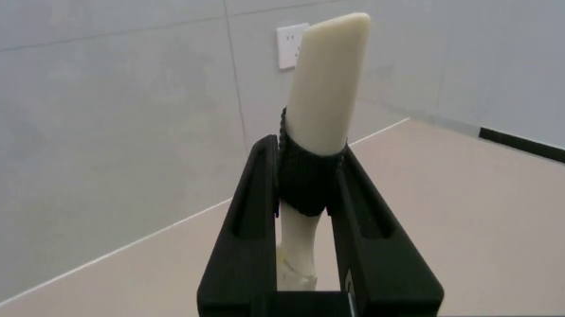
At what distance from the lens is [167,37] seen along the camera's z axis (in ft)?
1.414

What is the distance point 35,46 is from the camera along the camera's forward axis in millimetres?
354

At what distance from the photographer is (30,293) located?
45.0cm

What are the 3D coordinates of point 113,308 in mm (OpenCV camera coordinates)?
(-243, 217, 435)

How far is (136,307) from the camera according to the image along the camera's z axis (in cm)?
43.4

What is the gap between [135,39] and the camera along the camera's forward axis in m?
0.409

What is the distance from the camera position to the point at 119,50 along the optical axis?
403 millimetres

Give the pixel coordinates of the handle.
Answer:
(329, 81)

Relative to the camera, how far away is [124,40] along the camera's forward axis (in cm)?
40.2

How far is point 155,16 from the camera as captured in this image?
41.6 cm
